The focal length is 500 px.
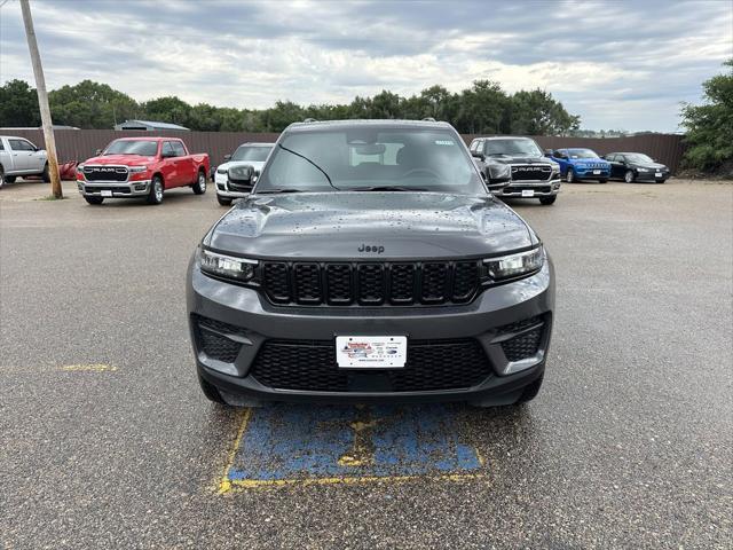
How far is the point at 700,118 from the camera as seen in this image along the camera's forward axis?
27359 millimetres

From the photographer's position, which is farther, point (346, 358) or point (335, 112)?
point (335, 112)

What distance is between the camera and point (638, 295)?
17.9 feet

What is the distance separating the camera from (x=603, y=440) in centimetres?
271

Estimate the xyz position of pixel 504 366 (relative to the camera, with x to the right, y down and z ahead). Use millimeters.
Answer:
(644, 425, 2330)

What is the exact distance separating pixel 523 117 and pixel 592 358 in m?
78.0

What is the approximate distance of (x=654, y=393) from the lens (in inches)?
128

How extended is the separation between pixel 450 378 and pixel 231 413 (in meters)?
1.43

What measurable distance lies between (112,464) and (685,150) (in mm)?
35428

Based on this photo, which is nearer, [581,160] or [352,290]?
[352,290]

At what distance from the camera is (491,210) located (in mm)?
2904

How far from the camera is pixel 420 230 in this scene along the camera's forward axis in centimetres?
240

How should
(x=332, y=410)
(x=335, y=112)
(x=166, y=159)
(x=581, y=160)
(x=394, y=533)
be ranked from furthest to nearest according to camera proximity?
(x=335, y=112)
(x=581, y=160)
(x=166, y=159)
(x=332, y=410)
(x=394, y=533)

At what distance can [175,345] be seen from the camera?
4.00 metres

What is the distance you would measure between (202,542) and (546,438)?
1805mm

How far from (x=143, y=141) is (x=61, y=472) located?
1330 centimetres

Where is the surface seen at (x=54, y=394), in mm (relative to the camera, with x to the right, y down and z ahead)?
(-2004, 769, 3207)

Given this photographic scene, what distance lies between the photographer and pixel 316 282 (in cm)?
226

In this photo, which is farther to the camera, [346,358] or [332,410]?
[332,410]

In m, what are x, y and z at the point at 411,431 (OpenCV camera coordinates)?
(0.25, 0.87, 2.79)

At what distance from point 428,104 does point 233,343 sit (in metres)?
74.2

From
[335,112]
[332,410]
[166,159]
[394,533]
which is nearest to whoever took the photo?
[394,533]

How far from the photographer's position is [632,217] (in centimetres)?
1210
